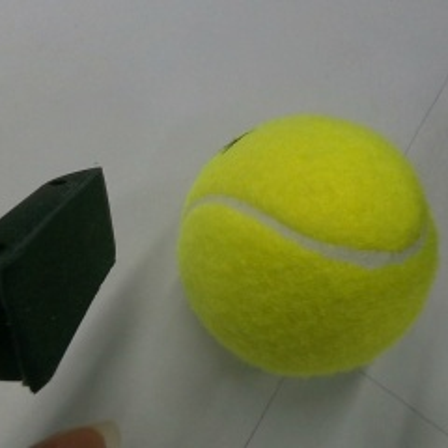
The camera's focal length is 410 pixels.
Q: Quick check: width of the yellow-green tennis ball?
A: 6 centimetres.
Q: how far away is the yellow-green tennis ball from the camera in this shot
A: 8 centimetres.
